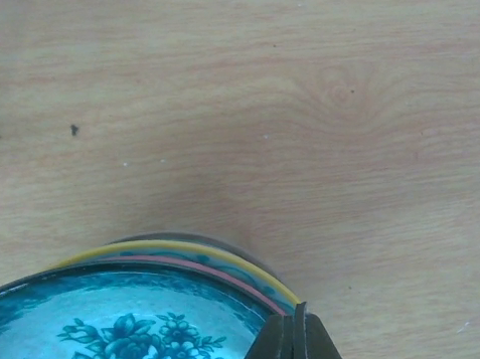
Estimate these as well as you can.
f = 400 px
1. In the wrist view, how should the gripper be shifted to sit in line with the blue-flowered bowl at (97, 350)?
5.9 cm left / 2.2 cm down
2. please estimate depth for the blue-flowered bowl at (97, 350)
11.9 cm
